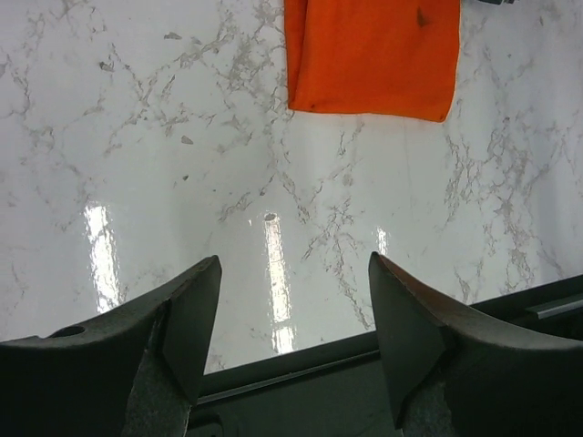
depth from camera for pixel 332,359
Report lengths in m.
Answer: I'd say 0.379 meters.
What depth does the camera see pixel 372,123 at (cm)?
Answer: It's 38.5 centimeters away.
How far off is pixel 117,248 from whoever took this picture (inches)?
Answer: Its depth is about 11.9 inches.
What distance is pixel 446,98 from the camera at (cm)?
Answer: Its depth is about 39.7 centimeters.
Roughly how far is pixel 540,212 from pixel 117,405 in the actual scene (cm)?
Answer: It's about 55.7 centimeters.
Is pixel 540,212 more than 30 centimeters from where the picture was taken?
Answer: yep
